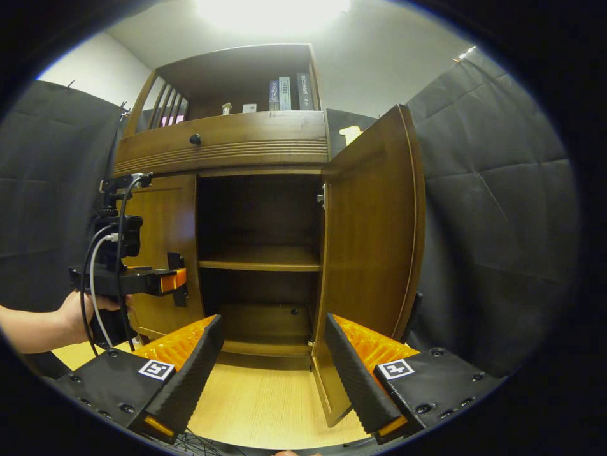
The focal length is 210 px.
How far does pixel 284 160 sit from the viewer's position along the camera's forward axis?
1.284 ft

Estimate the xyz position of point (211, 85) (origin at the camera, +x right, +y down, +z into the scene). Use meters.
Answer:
(-0.362, -0.712, 0.611)

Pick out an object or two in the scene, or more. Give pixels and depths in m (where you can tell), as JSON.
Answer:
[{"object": "wooden shoe cabinet", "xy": [248, 141], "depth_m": 0.389}, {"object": "handle", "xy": [178, 294]}, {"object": "round knob", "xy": [195, 139], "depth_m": 0.367}, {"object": "shelf", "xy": [260, 258], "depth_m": 0.485}]

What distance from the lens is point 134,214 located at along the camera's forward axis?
38.3 centimetres

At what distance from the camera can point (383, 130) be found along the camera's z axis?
0.516ft

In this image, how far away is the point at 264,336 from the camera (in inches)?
20.96

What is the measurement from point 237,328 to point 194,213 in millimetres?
440

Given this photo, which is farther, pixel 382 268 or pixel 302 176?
pixel 302 176

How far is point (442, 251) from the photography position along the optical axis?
0.803 meters

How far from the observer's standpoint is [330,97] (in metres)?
1.166

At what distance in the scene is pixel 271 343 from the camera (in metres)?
0.497

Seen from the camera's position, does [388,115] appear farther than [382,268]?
No

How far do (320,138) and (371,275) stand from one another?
0.330 m

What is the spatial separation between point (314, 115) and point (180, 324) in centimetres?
66.6

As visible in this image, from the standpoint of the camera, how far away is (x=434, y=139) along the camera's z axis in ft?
2.541

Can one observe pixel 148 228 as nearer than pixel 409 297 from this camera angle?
No

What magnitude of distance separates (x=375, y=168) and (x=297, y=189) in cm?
57.4

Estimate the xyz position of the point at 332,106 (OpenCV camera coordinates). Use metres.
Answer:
(0.232, -0.949, 1.177)
